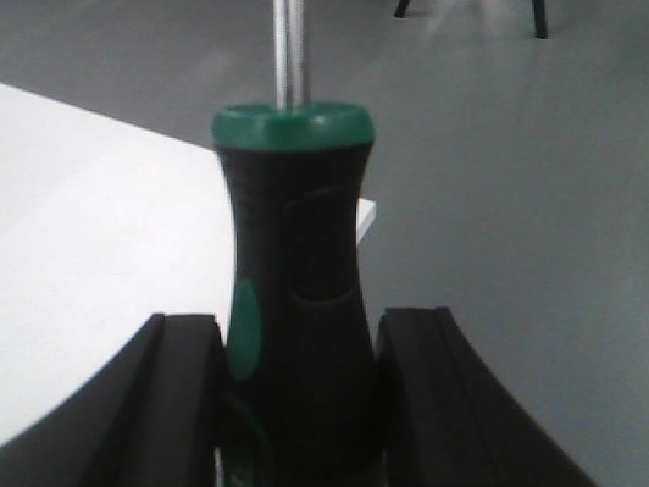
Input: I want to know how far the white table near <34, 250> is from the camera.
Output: 0.560 m.
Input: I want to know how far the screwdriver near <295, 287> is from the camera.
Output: 0.099 m.
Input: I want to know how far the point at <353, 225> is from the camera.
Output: 0.102 m.
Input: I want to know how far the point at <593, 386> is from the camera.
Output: 1.260 m.
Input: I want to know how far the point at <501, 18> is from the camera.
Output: 2.292 m.
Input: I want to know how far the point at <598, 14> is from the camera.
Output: 2.281 m.
